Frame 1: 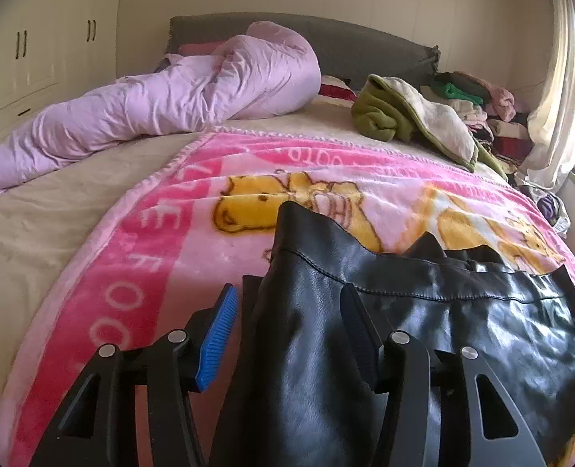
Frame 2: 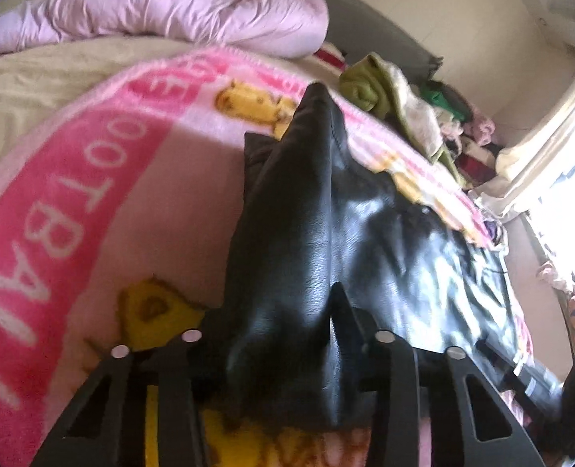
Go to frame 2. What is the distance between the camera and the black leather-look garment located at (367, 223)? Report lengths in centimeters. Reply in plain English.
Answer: The black leather-look garment located at (367, 223) sits 17.7 centimetres from the camera.
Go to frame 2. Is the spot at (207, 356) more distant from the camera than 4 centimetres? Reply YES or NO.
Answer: YES
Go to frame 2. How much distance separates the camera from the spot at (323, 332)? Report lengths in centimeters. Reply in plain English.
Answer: From the lens, the spot at (323, 332) is about 9.9 centimetres away.
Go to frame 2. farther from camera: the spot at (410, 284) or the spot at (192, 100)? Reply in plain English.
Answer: Checking the spot at (410, 284) against the spot at (192, 100), the farther from the camera turns out to be the spot at (192, 100).
